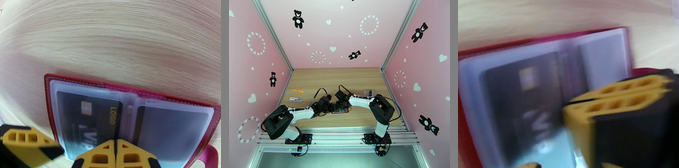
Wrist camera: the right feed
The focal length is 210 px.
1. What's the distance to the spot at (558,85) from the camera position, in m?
Looks like 0.120 m.
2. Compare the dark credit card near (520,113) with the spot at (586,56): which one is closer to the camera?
The dark credit card near (520,113), it seems.
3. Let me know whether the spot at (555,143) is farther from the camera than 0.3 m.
no
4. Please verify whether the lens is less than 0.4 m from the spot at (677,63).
yes
